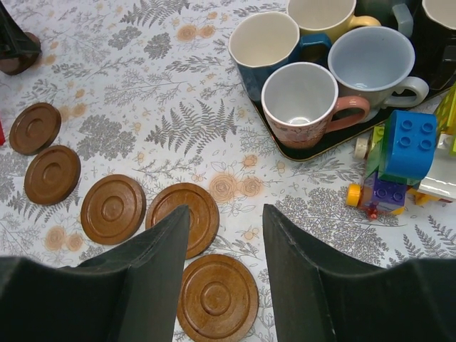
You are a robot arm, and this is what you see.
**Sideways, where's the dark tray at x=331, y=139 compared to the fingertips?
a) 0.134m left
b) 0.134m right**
b

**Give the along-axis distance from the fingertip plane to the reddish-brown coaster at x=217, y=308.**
0.015m

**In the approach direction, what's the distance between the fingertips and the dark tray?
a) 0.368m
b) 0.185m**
b

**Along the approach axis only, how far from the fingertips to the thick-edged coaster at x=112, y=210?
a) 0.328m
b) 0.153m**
b

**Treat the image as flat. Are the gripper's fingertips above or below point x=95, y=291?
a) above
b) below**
a

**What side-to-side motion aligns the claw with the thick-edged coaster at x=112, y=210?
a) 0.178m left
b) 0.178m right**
a

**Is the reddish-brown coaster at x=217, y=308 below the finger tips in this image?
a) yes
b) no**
a

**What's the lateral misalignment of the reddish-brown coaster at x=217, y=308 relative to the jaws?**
0.012m left

